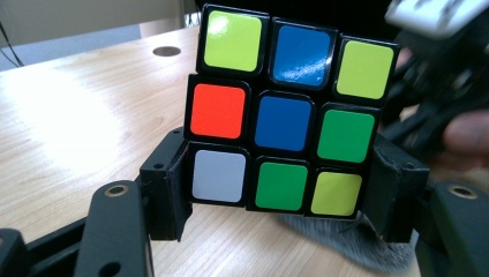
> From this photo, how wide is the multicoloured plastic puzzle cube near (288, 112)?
Around 6.2 cm, I'd say.
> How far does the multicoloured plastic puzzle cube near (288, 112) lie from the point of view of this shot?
It's roughly 8.0 cm from the lens.
